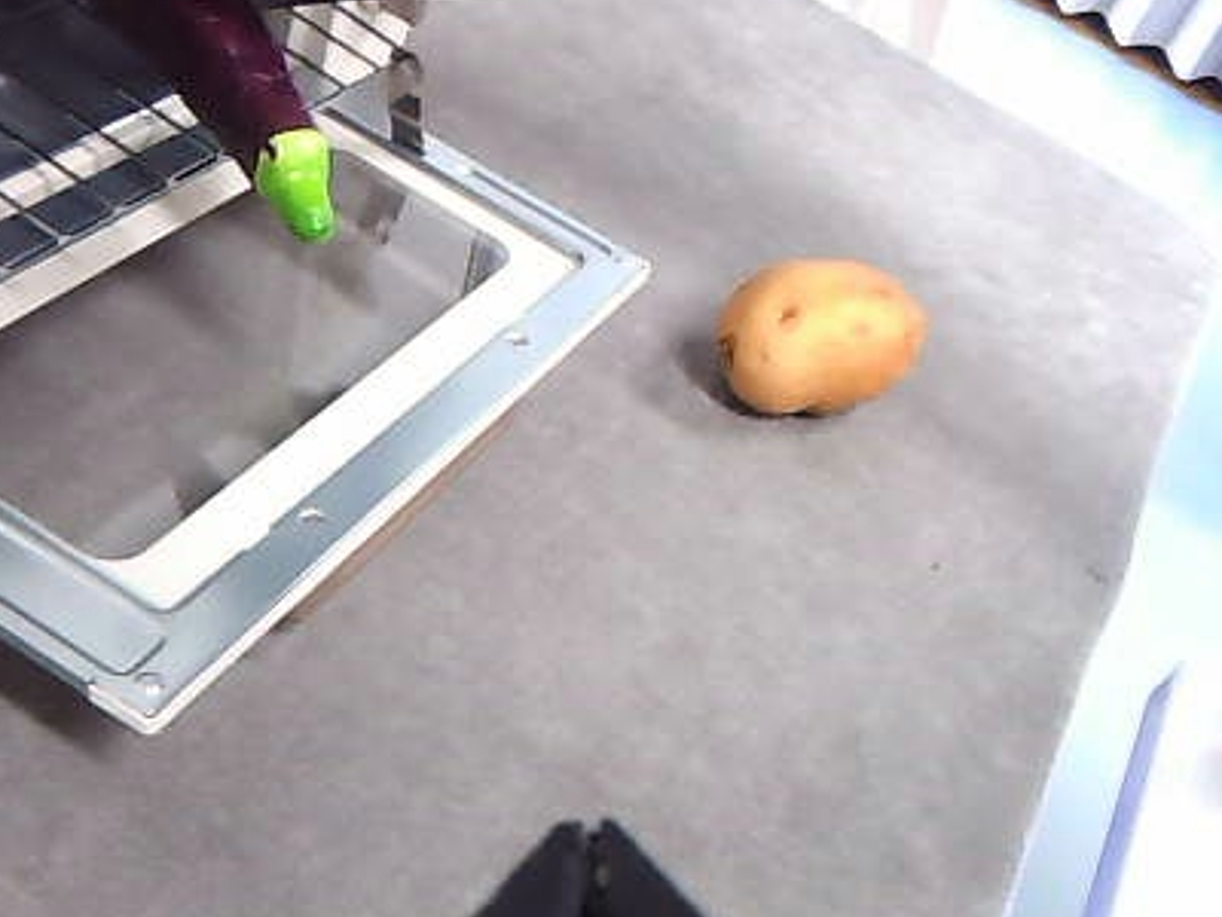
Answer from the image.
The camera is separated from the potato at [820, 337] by 21.7 inches.
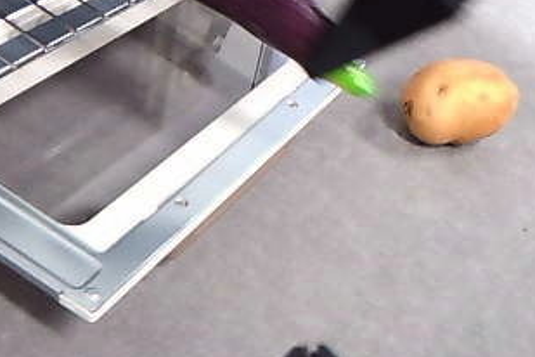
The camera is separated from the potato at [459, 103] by 22.1 inches.
